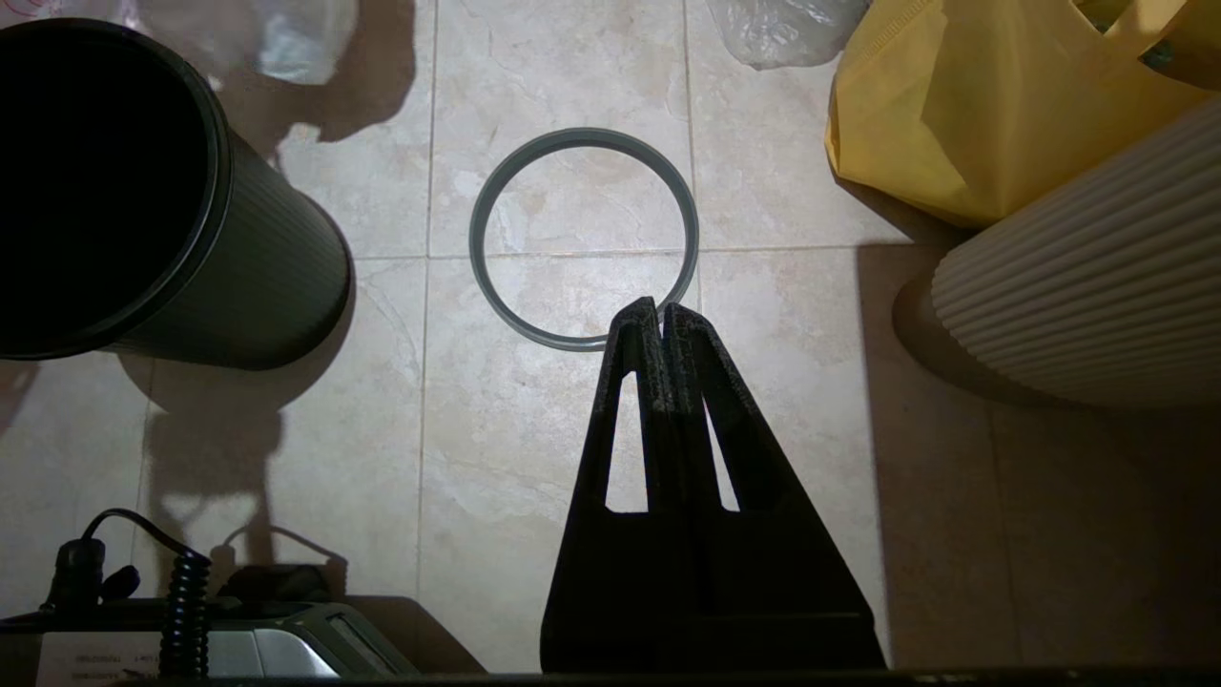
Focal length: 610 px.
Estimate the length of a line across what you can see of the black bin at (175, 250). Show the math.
True size: about 24.0 cm
Endpoints: (175, 54), (175, 359)
Size in the image = 359 - 54 = 305 px
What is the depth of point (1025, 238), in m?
0.464
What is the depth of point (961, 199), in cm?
57.4
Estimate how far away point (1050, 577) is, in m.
0.624
